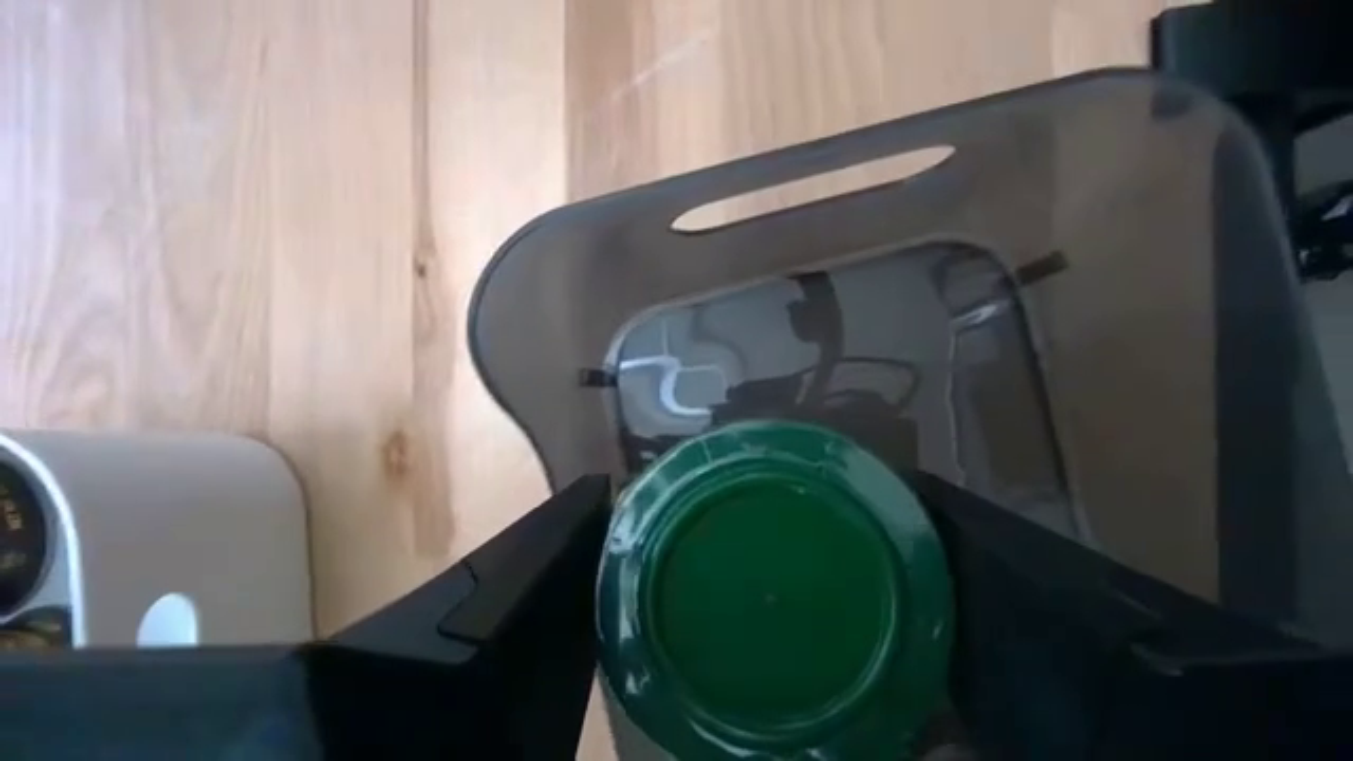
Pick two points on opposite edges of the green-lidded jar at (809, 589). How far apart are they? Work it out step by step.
True size ≈ 4.3 cm
Opposite edges: (599, 589), (950, 589)
Size in the image = 950 − 599 = 351 px
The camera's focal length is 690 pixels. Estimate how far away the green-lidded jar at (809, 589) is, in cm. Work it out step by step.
Distance from the camera = focal length × true size ÷ size in the image = 690 × 4.3 ÷ 351 = 8.5 cm
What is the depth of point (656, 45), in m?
0.200
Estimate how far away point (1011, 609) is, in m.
0.072
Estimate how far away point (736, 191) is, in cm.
19.7
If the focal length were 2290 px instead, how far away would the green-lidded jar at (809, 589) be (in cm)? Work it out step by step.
Distance from the camera = focal length × true size ÷ size in the image = 2290 × 4.3 ÷ 351 = 28.1 cm
